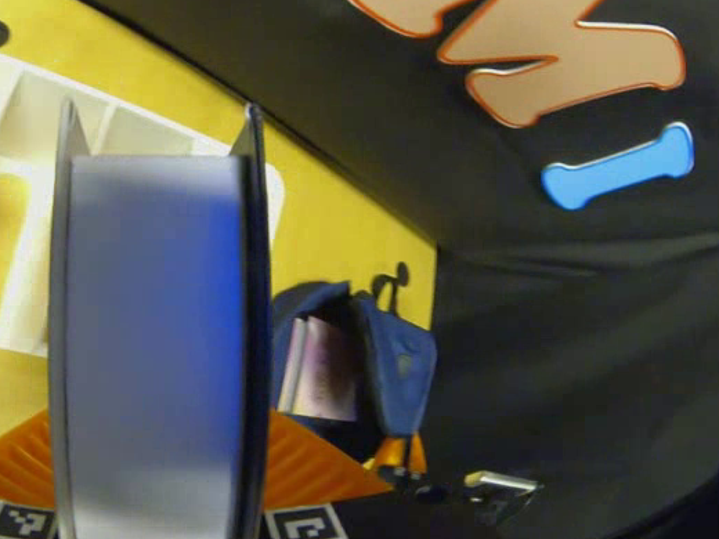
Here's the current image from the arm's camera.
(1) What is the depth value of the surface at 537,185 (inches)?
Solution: About 26.1 inches.
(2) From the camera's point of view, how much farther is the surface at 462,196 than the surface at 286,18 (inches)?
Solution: About 13.3 inches.
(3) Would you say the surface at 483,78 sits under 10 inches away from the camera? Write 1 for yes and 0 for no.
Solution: 0
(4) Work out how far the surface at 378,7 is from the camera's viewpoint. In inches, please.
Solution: About 14.7 inches.
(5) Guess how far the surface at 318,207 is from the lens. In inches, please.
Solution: About 29.3 inches.
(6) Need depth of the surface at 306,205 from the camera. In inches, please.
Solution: About 28.3 inches.
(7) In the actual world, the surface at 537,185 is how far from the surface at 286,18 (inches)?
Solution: About 18.4 inches.
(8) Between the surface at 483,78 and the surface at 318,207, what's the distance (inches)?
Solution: About 15.2 inches.
